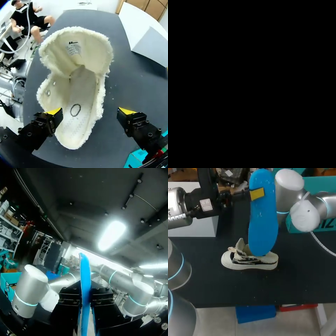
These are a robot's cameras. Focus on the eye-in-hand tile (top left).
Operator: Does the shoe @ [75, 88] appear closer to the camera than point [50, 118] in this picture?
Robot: No
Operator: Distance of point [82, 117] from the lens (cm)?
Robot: Roughly 16.4 cm
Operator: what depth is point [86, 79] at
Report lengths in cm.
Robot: Roughly 19.5 cm
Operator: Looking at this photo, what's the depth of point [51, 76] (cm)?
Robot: Roughly 10.1 cm
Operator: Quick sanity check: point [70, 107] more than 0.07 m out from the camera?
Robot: Yes
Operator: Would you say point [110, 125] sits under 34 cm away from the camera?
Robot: Yes
